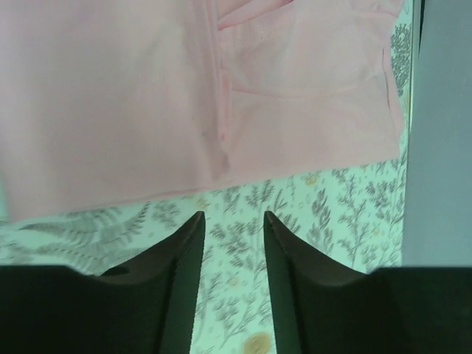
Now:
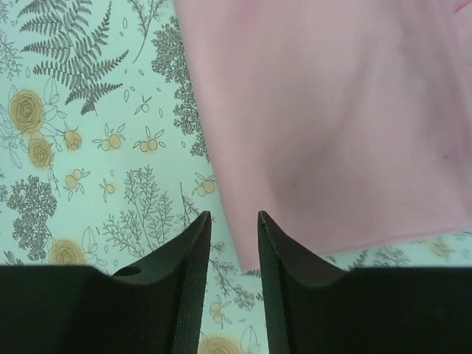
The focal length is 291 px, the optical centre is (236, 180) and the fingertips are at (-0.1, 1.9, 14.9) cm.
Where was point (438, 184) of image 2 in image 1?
[199, 154]
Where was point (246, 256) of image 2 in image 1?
[15, 205]
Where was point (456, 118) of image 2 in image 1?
[211, 106]
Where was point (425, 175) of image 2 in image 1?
[191, 146]
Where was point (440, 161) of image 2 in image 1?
[199, 137]
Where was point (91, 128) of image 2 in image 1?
out of view
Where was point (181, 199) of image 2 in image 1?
out of view
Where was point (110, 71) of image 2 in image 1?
out of view
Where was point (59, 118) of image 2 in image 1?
out of view
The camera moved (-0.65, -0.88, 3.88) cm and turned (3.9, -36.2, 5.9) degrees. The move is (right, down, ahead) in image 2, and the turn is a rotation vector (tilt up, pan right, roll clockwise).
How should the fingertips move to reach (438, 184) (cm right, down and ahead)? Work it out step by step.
Match in image 1: (199, 154)
Lens distortion: too large to triangulate
Depth ≈ 19.3 cm
Right of the camera ≈ 13.6 cm
Down from the camera ≈ 0.3 cm
From the fingertips = (right, down, depth) - fingertips = (13.6, 0.3, 19.3) - (-0.1, 1.9, 14.9) = (13.7, -1.6, 4.4) cm
Would closing now pinch that exact spot? no
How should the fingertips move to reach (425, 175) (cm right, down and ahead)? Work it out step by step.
Match in image 1: (191, 146)
Lens distortion: too large to triangulate
Depth ≈ 19.5 cm
Right of the camera ≈ 12.9 cm
Down from the camera ≈ -0.3 cm
From the fingertips = (right, down, depth) - fingertips = (12.9, -0.3, 19.5) - (-0.1, 1.9, 14.9) = (13.0, -2.2, 4.6) cm
Would closing now pinch that exact spot? no
